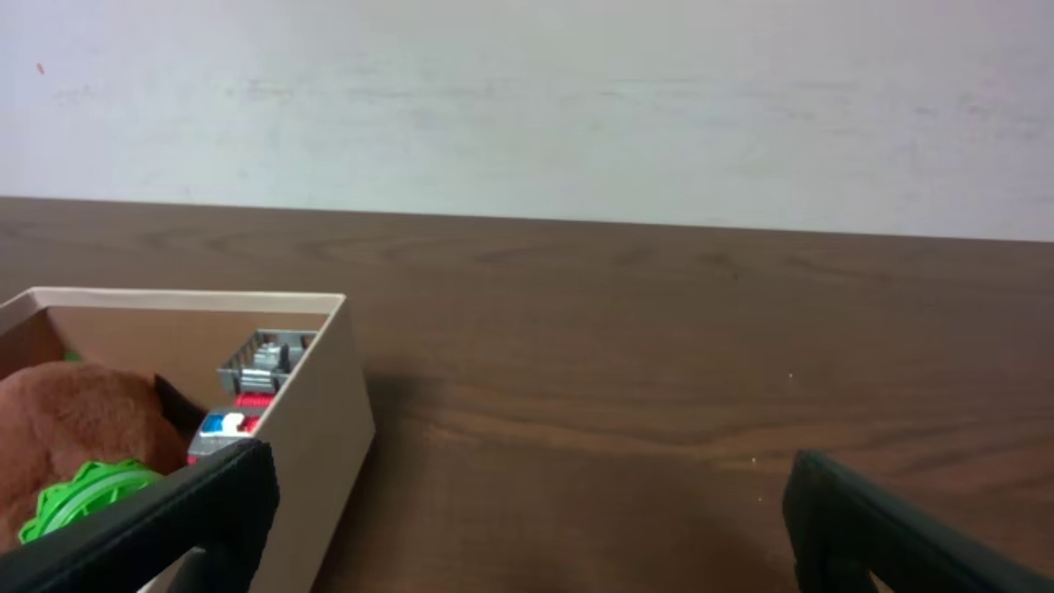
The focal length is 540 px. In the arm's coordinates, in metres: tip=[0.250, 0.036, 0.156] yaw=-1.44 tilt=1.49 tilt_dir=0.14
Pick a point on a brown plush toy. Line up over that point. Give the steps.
Brown plush toy: pixel (83, 410)
Spot straight below the gripper: below the picture
Gap right in the picture ≈ -0.205 m
Gap up in the picture ≈ 0.115 m
Picture right, in the arm's axes = (cos(yaw), sin(yaw)) = (cos(-1.44), sin(-1.44)) = (0.130, -0.991)
Picture up, in the arm's axes = (-sin(yaw), cos(yaw)) = (0.991, 0.130)
Move = gap right × picture right + gap up × picture up = -0.205 × (0.130, -0.991) + 0.115 × (0.991, 0.130) = (0.087, 0.218) m
Target = tip + move = (0.250, 0.036) + (0.087, 0.218) = (0.337, 0.254) m
Distance to move = √(0.087² + 0.218²) = 0.235 m
Lined up to begin with (within 0.02 m)? 0.235 ≥ 0.02, so no
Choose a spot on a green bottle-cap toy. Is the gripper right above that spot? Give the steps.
Green bottle-cap toy: pixel (104, 483)
Spot straight below the gripper: below the picture
Gap right in the picture ≈ -0.175 m
Gap up in the picture ≈ 0.082 m
Picture right, in the arm's axes = (cos(yaw), sin(yaw)) = (cos(-1.44), sin(-1.44)) = (0.130, -0.991)
Picture up, in the arm's axes = (-sin(yaw), cos(yaw)) = (0.991, 0.130)
Move = gap right × picture right + gap up × picture up = -0.175 × (0.130, -0.991) + 0.082 × (0.991, 0.130) = (0.059, 0.184) m
Target = tip + move = (0.250, 0.036) + (0.059, 0.184) = (0.309, 0.220) m
Distance to move = √(0.059² + 0.184²) = 0.193 m
Lined up (within 0.02 m)? 0.193 ≥ 0.02, so no
